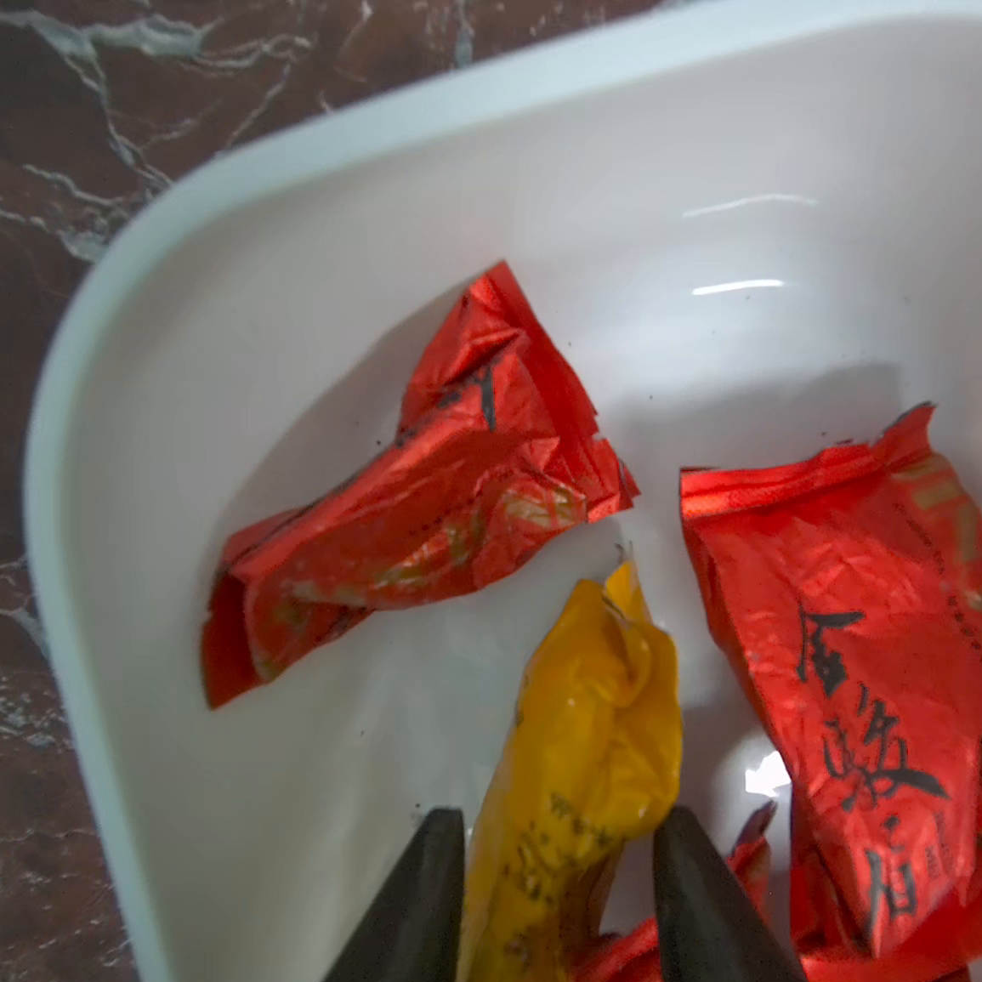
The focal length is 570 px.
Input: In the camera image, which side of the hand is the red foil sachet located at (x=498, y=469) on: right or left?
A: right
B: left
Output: B: left
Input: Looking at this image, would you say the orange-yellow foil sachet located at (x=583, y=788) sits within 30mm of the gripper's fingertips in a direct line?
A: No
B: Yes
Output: B: Yes
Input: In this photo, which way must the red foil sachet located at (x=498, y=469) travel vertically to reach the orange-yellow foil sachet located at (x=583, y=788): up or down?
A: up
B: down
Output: B: down
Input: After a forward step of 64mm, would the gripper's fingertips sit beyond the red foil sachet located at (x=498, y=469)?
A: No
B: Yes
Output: B: Yes
